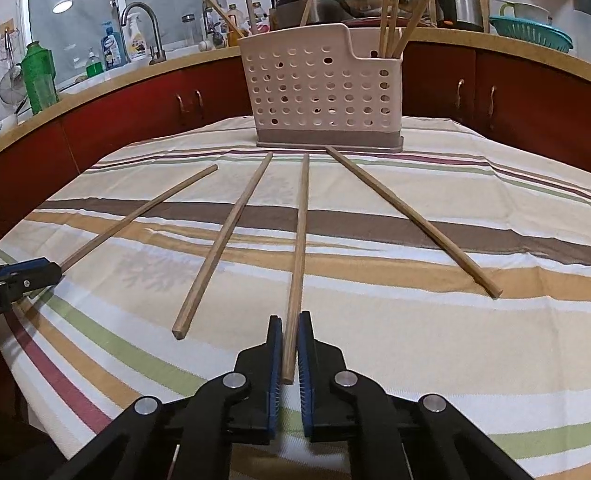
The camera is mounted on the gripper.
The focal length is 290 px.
sensor-to-spot at (144, 77) distance (mm) ... 652
range the spot at (125, 139) to the spot at (144, 77) (mm) ... 198
the spot at (248, 416) to the spot at (286, 256) straight line (mm) ... 116
range the spot at (328, 115) to the spot at (290, 252) (mm) ... 192
the spot at (286, 256) range from camera (mm) ... 174
the spot at (290, 252) camera depth (mm) ... 176
the spot at (125, 139) farther than the spot at (273, 90) by (mm) ... 406
